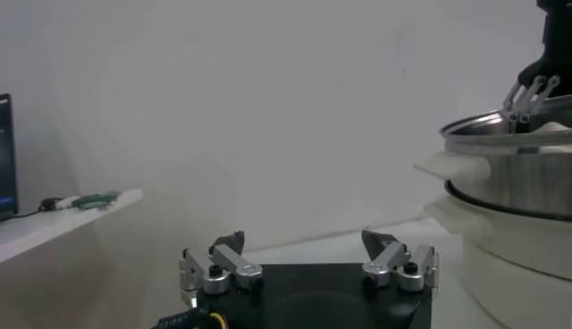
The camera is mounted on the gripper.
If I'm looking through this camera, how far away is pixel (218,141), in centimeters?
65.9

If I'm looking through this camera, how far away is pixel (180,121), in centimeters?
65.5

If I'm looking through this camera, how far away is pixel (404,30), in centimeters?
58.9

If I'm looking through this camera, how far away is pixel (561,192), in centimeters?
23.3

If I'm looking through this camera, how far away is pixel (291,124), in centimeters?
64.0

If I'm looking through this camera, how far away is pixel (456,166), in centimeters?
29.3

